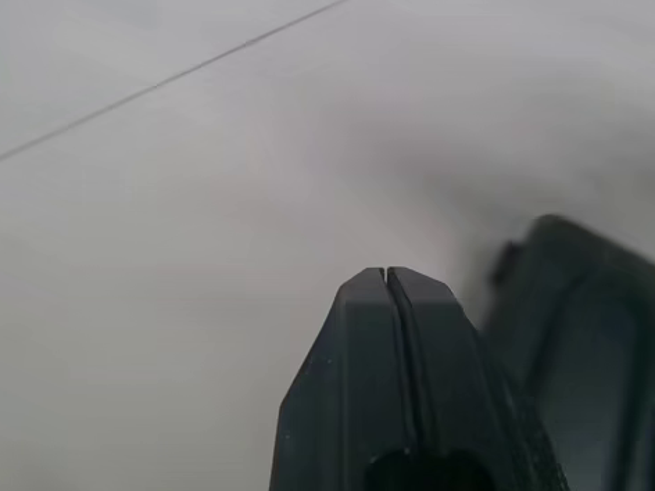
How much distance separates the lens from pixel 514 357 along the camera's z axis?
0.20 meters

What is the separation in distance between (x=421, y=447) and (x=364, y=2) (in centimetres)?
40.5

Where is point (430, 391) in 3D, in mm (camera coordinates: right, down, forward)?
(11, 16, 61)

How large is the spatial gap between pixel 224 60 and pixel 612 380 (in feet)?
0.87

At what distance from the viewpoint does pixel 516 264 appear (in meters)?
0.23

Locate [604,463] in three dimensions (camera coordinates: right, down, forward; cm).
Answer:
(9.2, 7.3, 18.1)

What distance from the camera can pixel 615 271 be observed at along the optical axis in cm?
23.5

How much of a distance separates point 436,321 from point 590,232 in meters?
0.21

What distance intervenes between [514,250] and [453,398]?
0.663ft

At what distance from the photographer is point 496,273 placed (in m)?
0.26

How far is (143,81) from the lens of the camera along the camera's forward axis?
0.998ft

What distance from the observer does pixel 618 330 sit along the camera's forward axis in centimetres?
21.6

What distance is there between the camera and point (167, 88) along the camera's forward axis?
30.3 cm

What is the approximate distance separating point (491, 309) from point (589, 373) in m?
0.04

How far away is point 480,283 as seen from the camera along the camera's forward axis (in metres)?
0.25

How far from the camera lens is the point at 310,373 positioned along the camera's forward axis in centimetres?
6.7

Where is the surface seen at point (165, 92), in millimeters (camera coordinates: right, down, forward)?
(-88, -84, 300)
